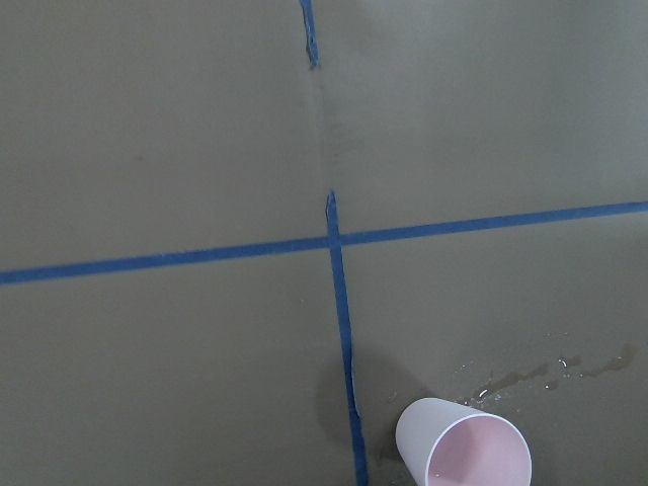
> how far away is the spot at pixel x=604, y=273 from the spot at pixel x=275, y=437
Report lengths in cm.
32.6
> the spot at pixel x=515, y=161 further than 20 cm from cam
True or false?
true
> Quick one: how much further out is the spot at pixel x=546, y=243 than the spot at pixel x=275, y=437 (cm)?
6.0
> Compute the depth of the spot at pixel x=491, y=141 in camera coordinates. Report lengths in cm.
41.5
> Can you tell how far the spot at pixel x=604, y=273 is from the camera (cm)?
43.1
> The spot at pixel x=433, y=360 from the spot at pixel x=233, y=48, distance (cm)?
30.0
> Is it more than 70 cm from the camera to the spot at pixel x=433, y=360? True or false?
false
